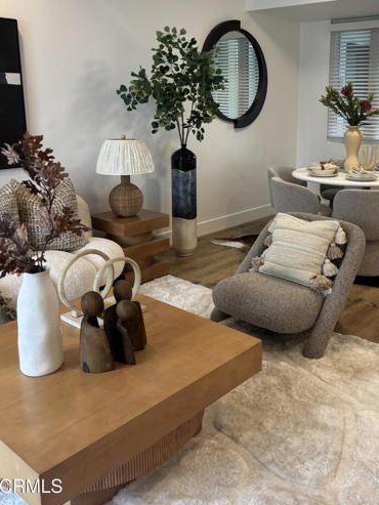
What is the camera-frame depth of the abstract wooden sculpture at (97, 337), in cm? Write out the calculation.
Edges: (85, 293), (98, 373)
Actual size across the view ~ 30.8 cm
Size in the image = sqrt((98 - 85)**2 + (373 - 293)**2) = 81 px
Focal length ~ 490 px
Distance = focal length * actual size / size in the image = 490 * 30.8 / 81 = 186.3 cm
